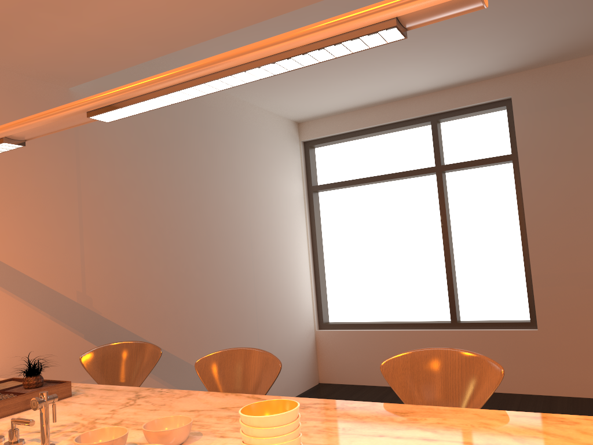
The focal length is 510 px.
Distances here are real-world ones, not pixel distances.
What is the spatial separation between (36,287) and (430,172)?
3844 mm

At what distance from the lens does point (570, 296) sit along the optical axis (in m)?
4.59

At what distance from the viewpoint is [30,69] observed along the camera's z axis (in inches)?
115

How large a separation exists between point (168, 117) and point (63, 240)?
139cm

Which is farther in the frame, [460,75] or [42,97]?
[460,75]

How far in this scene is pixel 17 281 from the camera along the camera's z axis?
9.27 feet

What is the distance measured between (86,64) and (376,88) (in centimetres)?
289

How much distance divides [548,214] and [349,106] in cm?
225

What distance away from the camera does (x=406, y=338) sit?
5333 millimetres

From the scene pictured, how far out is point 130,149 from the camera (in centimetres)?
366

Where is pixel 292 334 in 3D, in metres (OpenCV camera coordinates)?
(-0.05, 1.17, 5.38)

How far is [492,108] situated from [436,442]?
441 centimetres

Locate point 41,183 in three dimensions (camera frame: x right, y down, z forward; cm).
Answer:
(-150, -23, 302)

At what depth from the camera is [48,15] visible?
2346 mm

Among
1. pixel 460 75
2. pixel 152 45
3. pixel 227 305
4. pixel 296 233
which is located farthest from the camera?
pixel 296 233

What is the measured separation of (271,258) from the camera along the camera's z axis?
5.18 m

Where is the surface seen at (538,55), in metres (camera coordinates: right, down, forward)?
(2.10, -1.45, 4.46)

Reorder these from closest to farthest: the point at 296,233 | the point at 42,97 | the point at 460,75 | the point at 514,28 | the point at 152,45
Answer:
the point at 152,45
the point at 42,97
the point at 514,28
the point at 460,75
the point at 296,233

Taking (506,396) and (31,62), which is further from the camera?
(506,396)

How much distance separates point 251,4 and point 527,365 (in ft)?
13.4

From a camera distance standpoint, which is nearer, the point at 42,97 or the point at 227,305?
the point at 42,97

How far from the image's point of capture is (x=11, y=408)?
1.86 metres

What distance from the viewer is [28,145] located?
297cm
